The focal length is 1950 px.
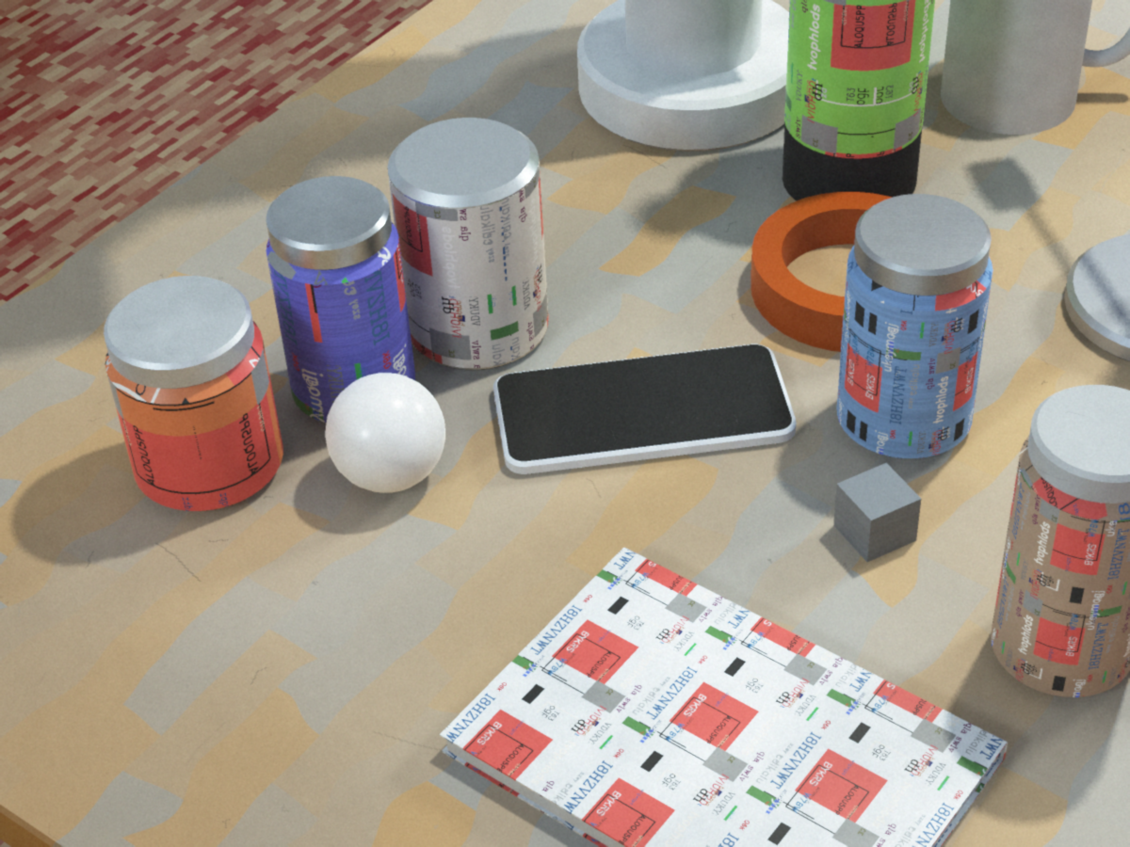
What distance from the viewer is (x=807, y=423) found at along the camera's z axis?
96.2 centimetres

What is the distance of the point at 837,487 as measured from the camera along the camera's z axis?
2.925ft

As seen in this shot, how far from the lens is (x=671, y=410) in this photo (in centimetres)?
96.0

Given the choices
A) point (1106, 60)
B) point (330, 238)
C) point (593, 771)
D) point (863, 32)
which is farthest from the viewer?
point (1106, 60)

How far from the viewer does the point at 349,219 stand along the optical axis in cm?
90.9

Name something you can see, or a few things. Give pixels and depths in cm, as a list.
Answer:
- ball [385, 432]: 89.9 cm
- phone [642, 408]: 96.2 cm

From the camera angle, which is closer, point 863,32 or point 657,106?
point 863,32

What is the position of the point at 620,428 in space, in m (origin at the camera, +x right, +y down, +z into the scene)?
(0.027, 0.003, 0.952)

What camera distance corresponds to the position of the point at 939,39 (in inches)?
47.84

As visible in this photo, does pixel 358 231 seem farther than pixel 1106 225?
No

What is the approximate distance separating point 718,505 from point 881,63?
0.861 ft

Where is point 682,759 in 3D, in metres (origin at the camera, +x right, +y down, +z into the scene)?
(0.048, 0.138, 0.799)

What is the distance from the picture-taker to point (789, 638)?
33.24 inches

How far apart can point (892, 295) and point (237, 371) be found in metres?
0.298

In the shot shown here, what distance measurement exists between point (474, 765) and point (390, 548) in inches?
5.34

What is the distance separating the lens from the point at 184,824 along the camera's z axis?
799mm

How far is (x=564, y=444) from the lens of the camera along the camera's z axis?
946mm

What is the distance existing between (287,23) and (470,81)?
189.4cm
